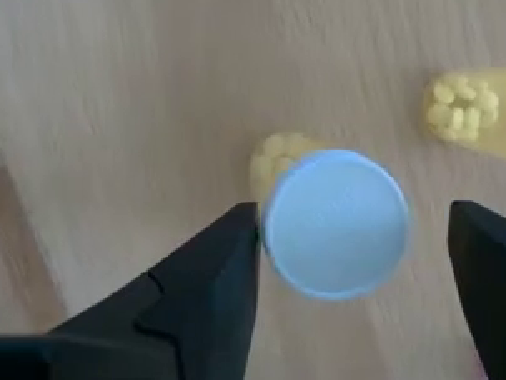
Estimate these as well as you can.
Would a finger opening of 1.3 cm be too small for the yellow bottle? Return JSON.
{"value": true}

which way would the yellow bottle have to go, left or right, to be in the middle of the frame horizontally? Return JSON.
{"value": "left"}

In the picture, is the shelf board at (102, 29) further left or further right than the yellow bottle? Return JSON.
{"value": "left"}

